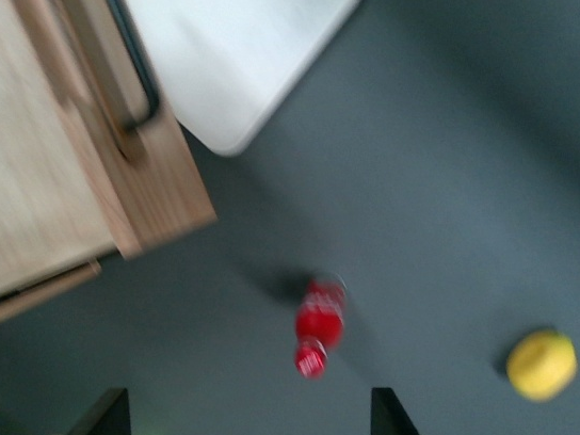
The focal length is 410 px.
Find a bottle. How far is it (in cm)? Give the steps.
Pixel: (320, 324)
Opposite edges: (295, 325), (342, 327)
Size in pixels = sqrt((342 - 295)**2 + (327 - 325)**2) = 47 px
Real size ~ 5.0 cm
Distance from the camera = focal length * real size / size in pixels = 410 * 5.0 / 47 = 43.6 cm
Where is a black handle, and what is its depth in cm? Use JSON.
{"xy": [146, 83], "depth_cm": 26.4}
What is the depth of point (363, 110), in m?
0.486
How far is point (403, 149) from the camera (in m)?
0.488
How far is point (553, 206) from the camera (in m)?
0.470
